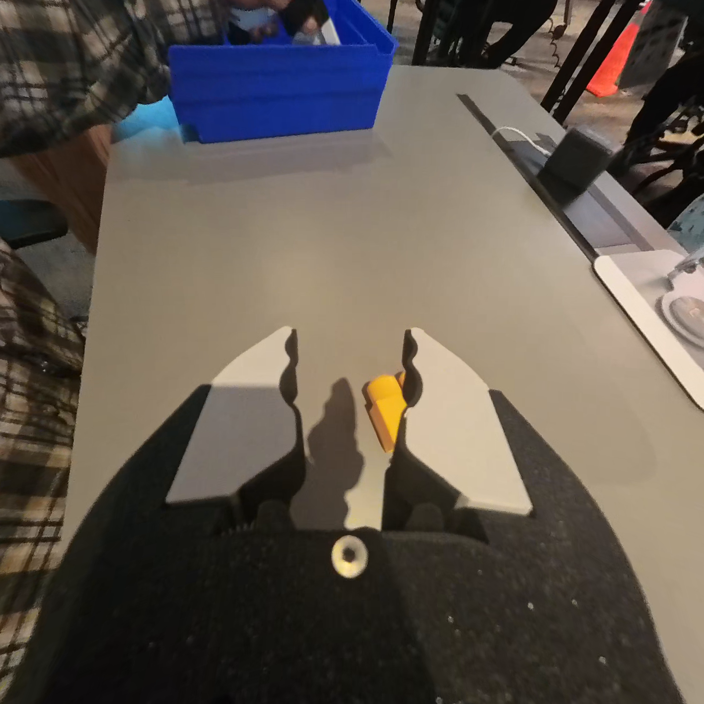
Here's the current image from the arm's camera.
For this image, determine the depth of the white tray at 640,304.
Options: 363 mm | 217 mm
363 mm
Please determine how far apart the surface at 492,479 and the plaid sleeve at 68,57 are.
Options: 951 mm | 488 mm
488 mm
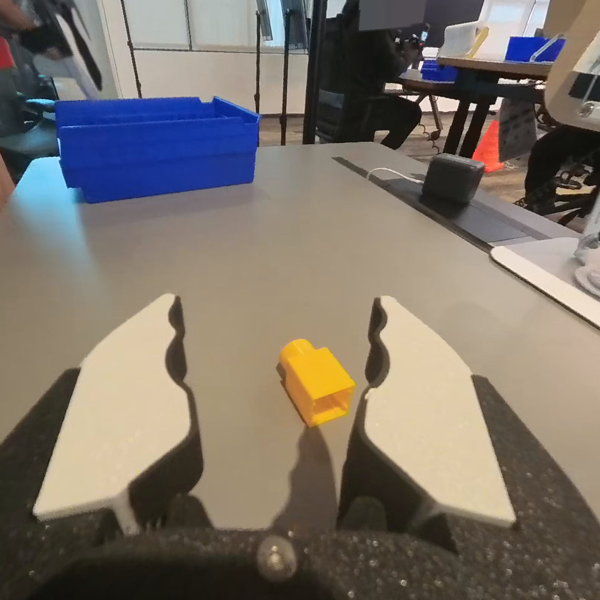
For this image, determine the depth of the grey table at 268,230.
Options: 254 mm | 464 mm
464 mm
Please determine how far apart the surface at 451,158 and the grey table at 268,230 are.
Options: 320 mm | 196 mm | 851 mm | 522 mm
320 mm
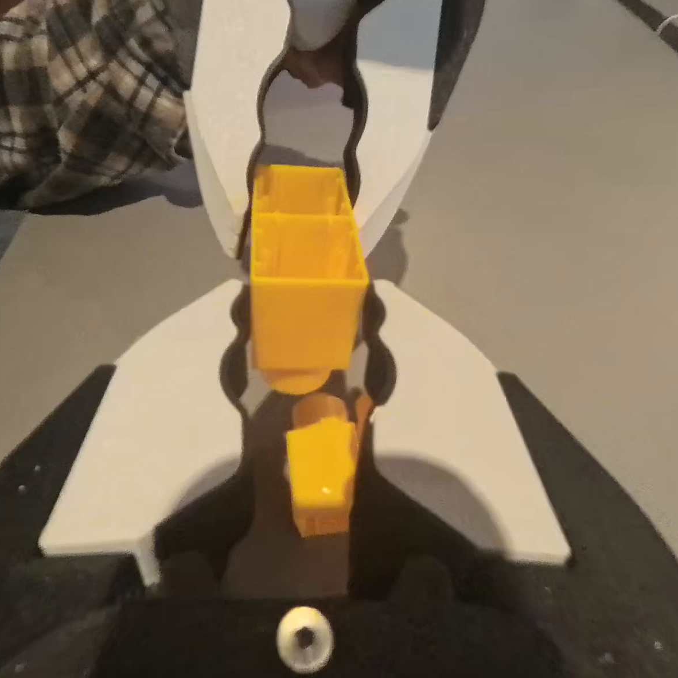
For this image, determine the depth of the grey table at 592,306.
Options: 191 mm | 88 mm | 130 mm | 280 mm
280 mm
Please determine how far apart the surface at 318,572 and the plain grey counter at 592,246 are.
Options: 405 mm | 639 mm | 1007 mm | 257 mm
257 mm
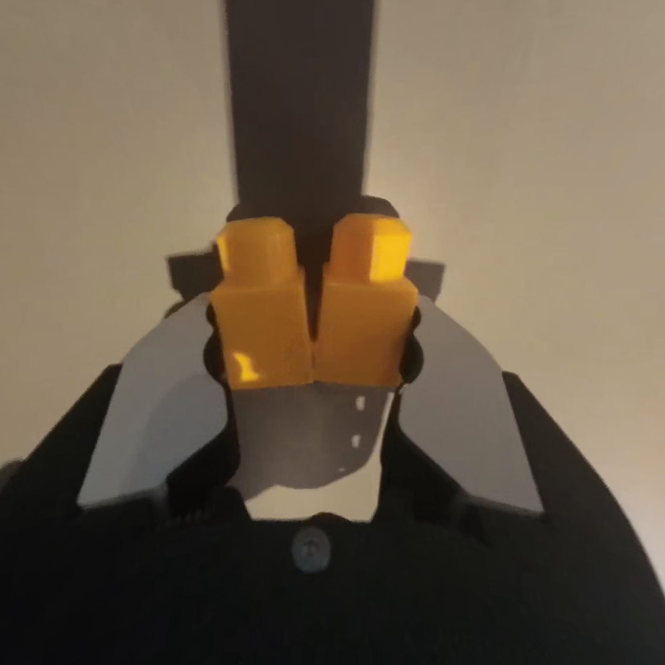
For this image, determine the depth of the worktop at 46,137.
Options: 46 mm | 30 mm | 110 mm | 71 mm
110 mm
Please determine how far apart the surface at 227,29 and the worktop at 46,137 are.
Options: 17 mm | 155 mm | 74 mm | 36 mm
74 mm
